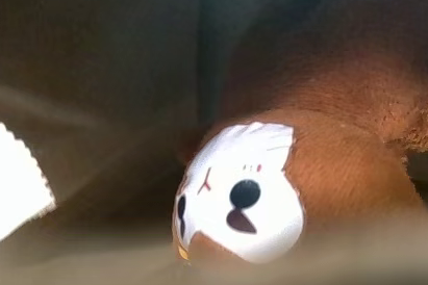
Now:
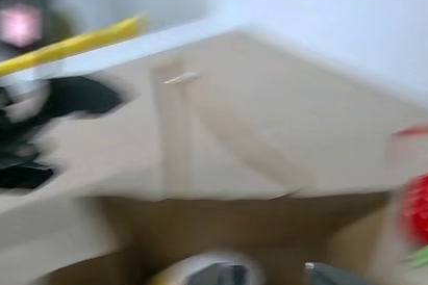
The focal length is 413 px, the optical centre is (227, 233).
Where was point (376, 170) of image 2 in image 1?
out of view
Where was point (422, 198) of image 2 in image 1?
out of view
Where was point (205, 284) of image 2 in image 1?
on the gripper
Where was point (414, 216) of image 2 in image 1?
out of view
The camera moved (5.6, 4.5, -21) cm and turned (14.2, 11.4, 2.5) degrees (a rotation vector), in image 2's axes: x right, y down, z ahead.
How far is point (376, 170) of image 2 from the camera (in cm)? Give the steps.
In image 1: out of view, so can't triangulate
Depth by eye ≈ 45.8 cm
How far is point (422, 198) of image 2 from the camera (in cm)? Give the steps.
In image 1: out of view, so can't triangulate
Depth by eye ≈ 36.6 cm
